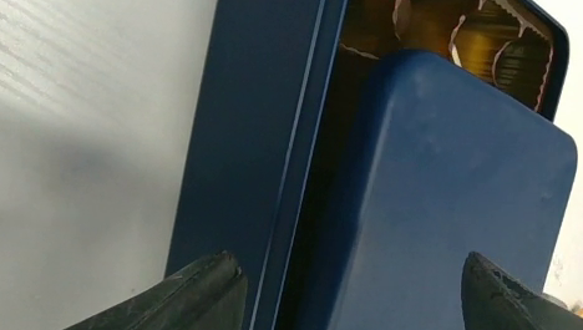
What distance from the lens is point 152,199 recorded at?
0.666 feet

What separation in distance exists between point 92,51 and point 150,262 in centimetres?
7.7

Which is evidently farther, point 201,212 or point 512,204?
point 512,204

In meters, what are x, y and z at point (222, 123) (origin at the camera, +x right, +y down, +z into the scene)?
(-0.023, -0.014, 0.192)

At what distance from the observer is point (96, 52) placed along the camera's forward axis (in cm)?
18.0

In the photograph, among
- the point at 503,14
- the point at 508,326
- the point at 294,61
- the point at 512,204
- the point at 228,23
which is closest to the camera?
the point at 508,326

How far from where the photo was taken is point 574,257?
556mm

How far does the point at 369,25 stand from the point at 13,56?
11.2cm

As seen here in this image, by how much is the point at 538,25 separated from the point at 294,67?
0.518 ft

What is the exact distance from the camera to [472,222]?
0.20 meters

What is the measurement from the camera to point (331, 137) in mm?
173

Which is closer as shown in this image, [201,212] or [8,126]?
[8,126]

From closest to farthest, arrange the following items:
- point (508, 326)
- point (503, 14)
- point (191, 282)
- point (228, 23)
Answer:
point (508, 326), point (191, 282), point (228, 23), point (503, 14)

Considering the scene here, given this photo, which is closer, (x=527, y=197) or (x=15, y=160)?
(x=15, y=160)

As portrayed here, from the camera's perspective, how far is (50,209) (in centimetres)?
18.1

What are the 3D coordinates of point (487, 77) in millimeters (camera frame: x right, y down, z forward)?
(102, -45, 272)

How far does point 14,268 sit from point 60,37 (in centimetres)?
7.2

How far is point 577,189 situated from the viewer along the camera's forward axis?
51.1cm

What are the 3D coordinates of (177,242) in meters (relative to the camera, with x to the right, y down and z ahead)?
(-0.042, 0.029, 0.208)

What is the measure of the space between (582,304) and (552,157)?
1.596ft

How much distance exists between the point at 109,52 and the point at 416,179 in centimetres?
10.8

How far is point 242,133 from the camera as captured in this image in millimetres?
184

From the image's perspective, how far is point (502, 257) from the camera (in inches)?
8.82
